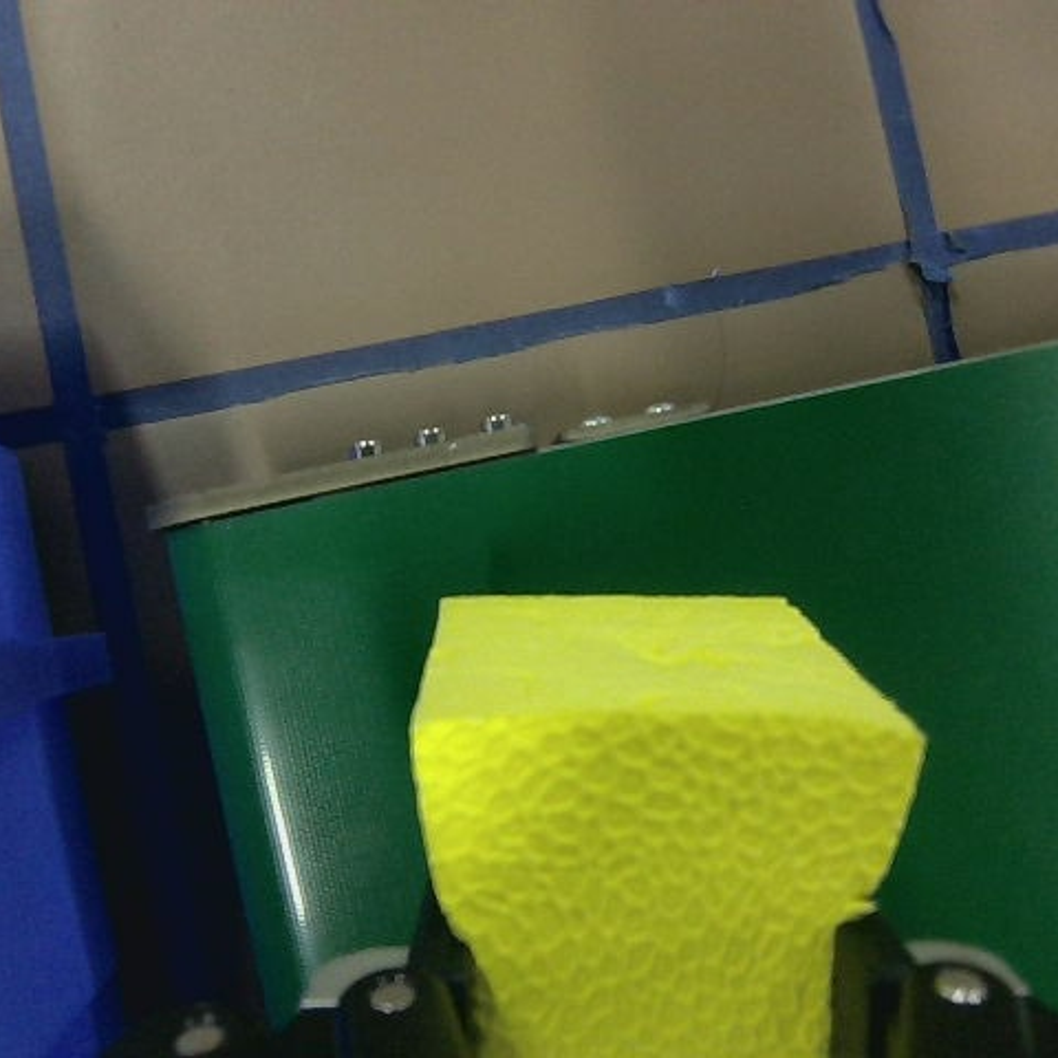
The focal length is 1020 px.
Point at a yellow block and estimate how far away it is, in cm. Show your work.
Position in the image: (666, 783)
Edges: (424, 827), (900, 827)
Span in the image = 900 - 424 = 476 px
True span ≈ 6.0 cm
Distance from the camera = focal length × true span / span in the image = 1020 × 6.0 / 476 = 12.9 cm
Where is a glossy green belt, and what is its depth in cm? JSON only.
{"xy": [1015, 534], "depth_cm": 22.2}
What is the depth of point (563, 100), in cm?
28.9
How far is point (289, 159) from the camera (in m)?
0.282
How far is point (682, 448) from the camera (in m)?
0.216
